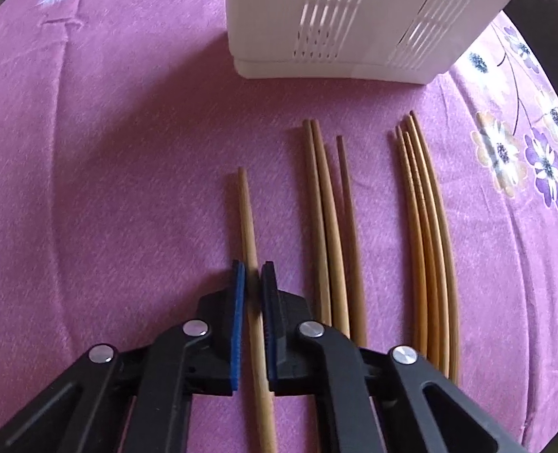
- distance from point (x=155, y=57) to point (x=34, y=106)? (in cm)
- 8.7 cm
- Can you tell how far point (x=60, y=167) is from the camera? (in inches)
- 5.0 in
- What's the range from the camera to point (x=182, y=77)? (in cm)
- 14.5 cm
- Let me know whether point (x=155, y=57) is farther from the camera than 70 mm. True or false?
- True
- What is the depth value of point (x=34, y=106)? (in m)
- 0.130 m
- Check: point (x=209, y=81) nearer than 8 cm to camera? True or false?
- False
